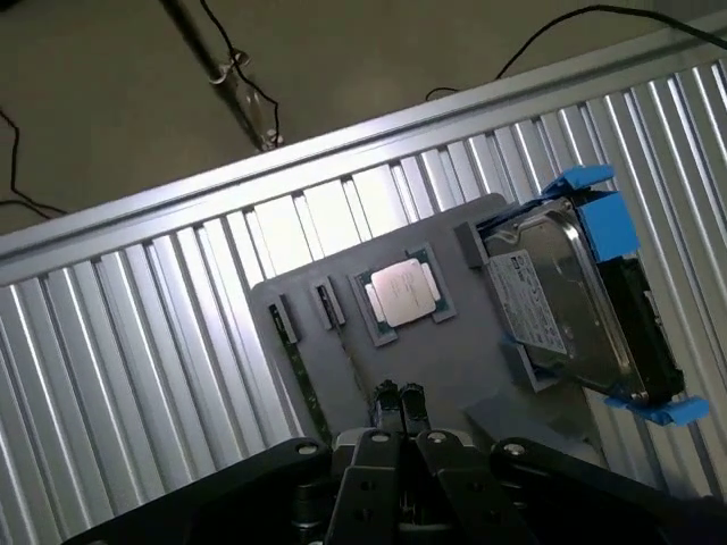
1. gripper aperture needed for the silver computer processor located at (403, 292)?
49 millimetres
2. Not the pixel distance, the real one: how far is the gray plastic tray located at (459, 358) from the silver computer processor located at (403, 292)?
67 millimetres
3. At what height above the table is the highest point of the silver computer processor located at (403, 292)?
21 millimetres
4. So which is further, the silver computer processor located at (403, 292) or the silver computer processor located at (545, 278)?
The silver computer processor located at (403, 292)
